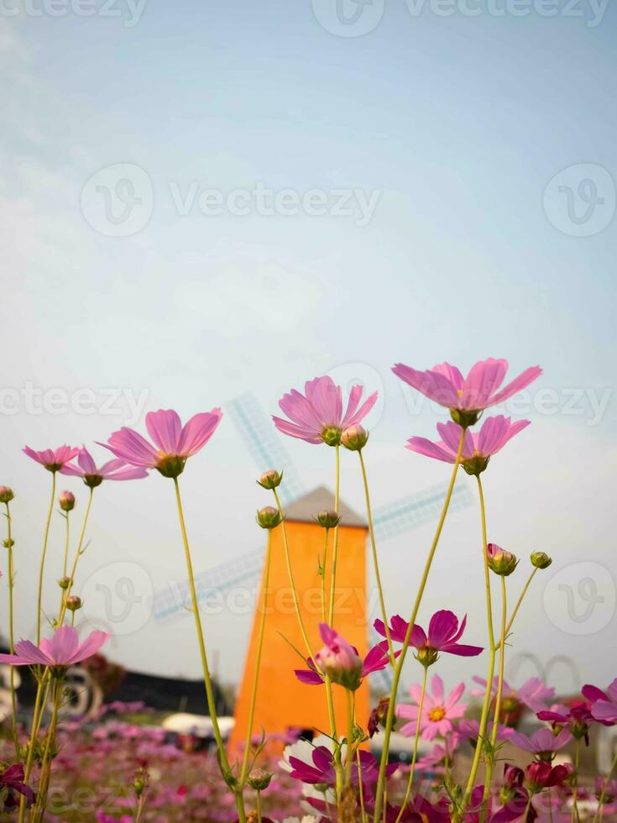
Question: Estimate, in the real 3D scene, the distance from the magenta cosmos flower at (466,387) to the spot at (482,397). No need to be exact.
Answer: 1 centimeter

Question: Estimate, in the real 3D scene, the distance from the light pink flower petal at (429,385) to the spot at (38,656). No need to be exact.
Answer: 27 centimeters

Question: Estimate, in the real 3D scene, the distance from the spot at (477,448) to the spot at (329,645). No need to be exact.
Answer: 16 centimeters

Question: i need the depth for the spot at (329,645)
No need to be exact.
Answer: 45 centimeters

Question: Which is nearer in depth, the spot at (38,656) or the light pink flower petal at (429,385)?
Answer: the light pink flower petal at (429,385)

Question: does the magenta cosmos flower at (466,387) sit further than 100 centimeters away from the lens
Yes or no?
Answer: no

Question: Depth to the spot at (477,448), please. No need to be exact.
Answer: 55 centimeters

